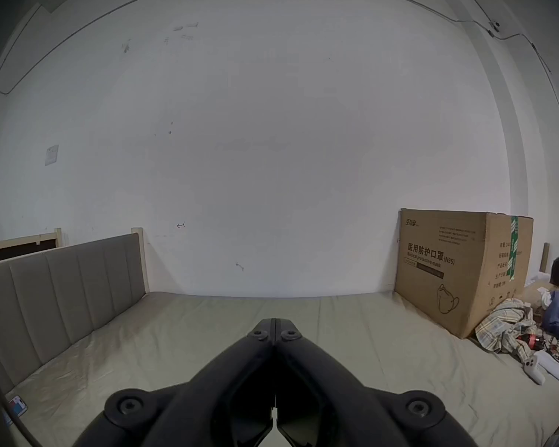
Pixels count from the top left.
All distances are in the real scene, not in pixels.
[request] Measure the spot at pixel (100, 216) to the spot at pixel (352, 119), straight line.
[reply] around 169.9 centimetres
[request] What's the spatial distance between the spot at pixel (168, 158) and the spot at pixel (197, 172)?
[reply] around 21.6 centimetres
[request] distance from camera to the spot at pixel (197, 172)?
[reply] around 107.2 centimetres
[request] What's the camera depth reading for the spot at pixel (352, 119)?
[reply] around 107.4 centimetres
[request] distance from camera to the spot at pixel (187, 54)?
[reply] around 101.2 centimetres
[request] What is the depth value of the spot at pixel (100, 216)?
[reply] around 105.7 centimetres
